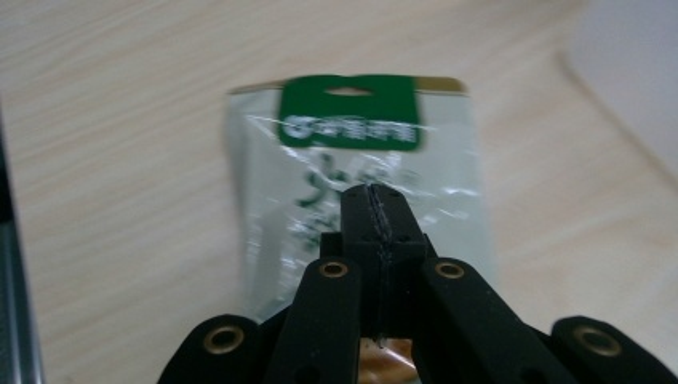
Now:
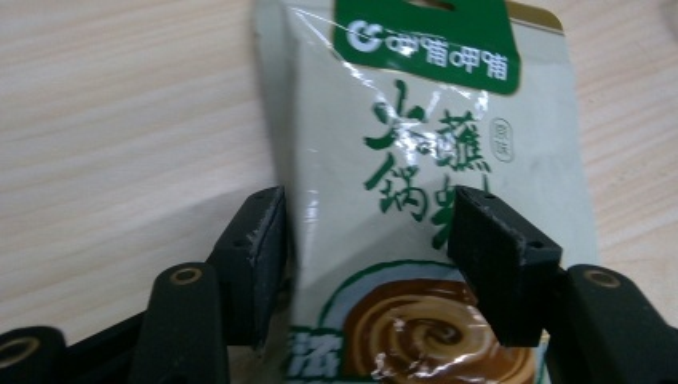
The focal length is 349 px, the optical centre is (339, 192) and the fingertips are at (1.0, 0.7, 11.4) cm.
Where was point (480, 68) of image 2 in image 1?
[391, 135]
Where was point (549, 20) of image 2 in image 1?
[454, 85]
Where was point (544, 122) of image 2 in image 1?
[448, 170]
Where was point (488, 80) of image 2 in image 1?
[398, 143]
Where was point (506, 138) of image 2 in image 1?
[413, 188]
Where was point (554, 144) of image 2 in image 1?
[456, 185]
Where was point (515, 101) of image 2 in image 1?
[422, 156]
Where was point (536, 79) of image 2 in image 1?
[441, 136]
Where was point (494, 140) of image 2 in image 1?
[404, 190]
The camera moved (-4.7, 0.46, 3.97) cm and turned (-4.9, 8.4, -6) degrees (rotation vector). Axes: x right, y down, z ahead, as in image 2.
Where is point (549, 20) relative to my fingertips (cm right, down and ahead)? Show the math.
In image 1: (454, 85)
Lens distortion: small
With the camera's turn undone = (454, 85) rotated by (4.9, -8.4, 6) degrees = (414, 66)
Disparity in x = 414 - 549 = -135 px
Pixels from centre = 414 - 339 = 75 px
Depth = (focal length × move right - pixels from centre × move ahead) / disparity = (349 × (-4.7) - 75 × 3.97) / (-135) = (-1640.3 - 297.75) / (-135) = -1938.05 / (-135) = 14.4 cm
Right of the camera ≈ 8.8 cm
Down from the camera ≈ -7.2 cm
Offset = (right, down, depth) - fingertips = (8.8, -7.2, 14.4) - (1.0, 0.7, 11.4) = (7.8, -7.9, 3.0) cm
Between the fingers? no
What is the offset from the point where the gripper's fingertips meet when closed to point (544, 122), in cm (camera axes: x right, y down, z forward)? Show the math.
In image 1: (448, 170)
Lens distortion: small
With the camera's turn undone = (448, 170) rotated by (4.9, -8.4, 6) degrees = (398, 150)
Disparity in x = 398 - 544 = -146 px
Pixels from centre = 398 - 339 = 59 px
Depth = (focal length × move right - pixels from centre × move ahead) / disparity = (349 × (-4.7) - 59 × 3.97) / (-146) = (-1640.3 - 234.23) / (-146) = -1874.53 / (-146) = 12.8 cm
Right of the camera = (x - centre x) × depth / focal length = (544 - 339) × 12.8 / 349 = 7.5 cm
Down from the camera = (y - centre y) × depth / focal length = (122 - 192) × 12.8 / 349 = -2.6 cm
Offset = (right, down, depth) - fingertips = (7.5, -2.6, 12.8) - (1.0, 0.7, 11.4) = (6.5, -3.3, 1.4) cm
Between the fingers? no
